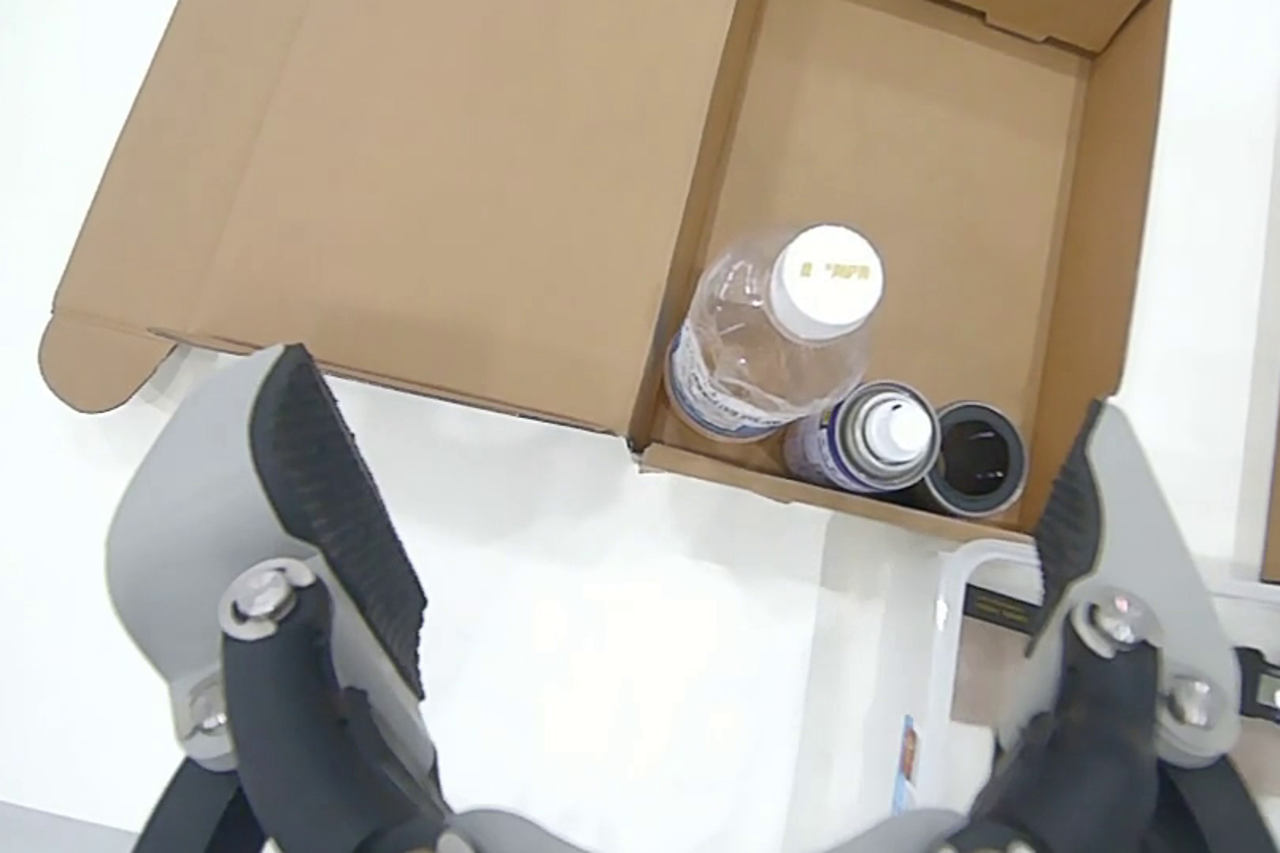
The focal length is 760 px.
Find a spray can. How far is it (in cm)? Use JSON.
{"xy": [874, 443], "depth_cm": 29.9}
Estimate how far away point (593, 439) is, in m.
0.380
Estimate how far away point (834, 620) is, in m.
0.385
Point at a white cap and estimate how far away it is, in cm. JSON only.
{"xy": [825, 275], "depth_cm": 21.3}
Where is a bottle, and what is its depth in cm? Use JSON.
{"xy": [775, 321], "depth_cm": 23.0}
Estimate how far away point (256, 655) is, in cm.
7.8
